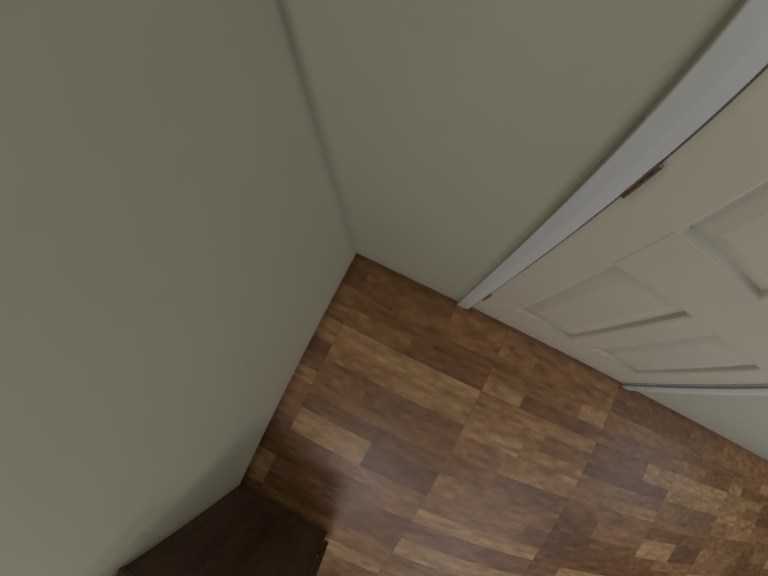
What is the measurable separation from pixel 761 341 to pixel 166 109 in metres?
1.060

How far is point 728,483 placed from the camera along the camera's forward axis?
112.9 centimetres

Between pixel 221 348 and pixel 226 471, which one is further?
pixel 226 471

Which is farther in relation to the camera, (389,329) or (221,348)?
(389,329)

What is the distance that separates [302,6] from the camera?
344 mm

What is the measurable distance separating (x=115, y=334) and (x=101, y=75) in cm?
30.6

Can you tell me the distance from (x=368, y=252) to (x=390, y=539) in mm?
1159

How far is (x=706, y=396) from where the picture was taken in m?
0.861

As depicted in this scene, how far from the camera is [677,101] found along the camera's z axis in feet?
0.717

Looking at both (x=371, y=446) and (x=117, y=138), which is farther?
(x=371, y=446)

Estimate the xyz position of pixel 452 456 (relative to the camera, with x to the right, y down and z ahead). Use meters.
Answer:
(0.265, 0.653, 1.261)

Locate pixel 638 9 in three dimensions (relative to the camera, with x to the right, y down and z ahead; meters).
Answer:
(0.209, -0.229, 0.175)

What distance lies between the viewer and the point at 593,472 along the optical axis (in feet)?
3.994

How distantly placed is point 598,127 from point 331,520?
1.494 meters

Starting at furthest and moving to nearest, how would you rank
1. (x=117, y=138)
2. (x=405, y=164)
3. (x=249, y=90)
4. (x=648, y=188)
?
(x=405, y=164) → (x=249, y=90) → (x=648, y=188) → (x=117, y=138)

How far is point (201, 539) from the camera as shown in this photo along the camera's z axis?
776 mm

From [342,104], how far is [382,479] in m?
1.268

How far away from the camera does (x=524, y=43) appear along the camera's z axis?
278 mm

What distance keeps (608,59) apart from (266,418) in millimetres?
1388

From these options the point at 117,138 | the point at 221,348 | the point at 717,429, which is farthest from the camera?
the point at 717,429

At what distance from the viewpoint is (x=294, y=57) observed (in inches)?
17.53

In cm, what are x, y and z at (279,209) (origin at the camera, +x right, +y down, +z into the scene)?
(-20.2, -15.1, 65.8)

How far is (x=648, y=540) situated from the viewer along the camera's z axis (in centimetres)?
111.2
